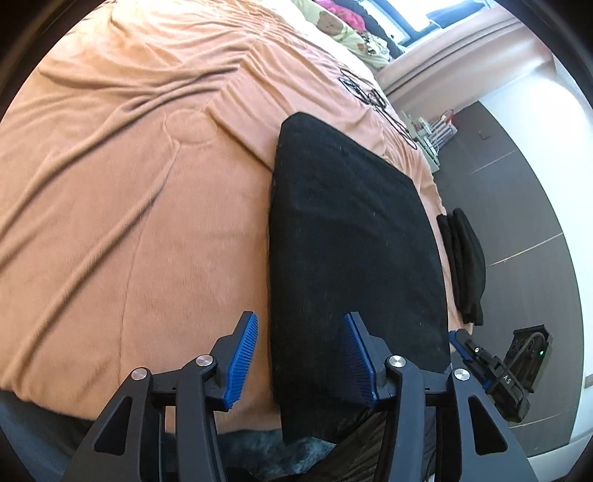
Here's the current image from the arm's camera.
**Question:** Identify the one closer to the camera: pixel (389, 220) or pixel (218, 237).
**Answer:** pixel (218, 237)

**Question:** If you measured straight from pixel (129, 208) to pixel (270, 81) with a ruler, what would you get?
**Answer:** around 11.8 inches

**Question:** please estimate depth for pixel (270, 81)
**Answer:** around 11.1 inches

